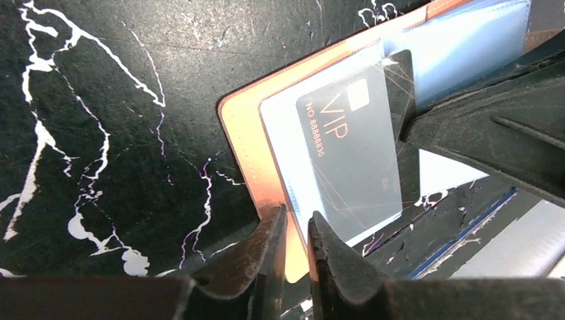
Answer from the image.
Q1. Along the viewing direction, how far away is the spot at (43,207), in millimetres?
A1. Estimated at 106 mm.

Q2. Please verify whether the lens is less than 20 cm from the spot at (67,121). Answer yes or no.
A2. yes

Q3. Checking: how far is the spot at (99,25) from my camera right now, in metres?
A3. About 0.094 m from the camera.

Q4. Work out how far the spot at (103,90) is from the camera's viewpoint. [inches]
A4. Around 4.0 in.

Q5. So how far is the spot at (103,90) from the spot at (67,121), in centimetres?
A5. approx 1.3 cm

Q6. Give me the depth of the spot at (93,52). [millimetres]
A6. The spot at (93,52) sits about 96 mm away.

